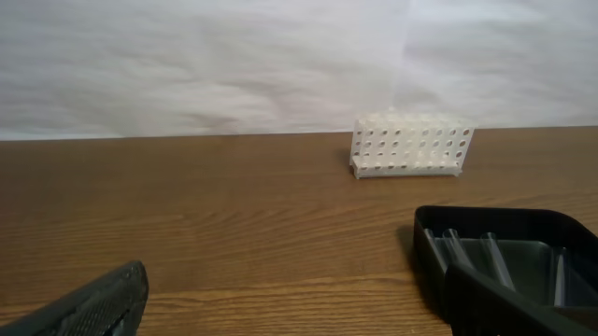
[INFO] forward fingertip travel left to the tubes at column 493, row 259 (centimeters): 20.1
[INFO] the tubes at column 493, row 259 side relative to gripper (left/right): right
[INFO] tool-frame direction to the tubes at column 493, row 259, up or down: down
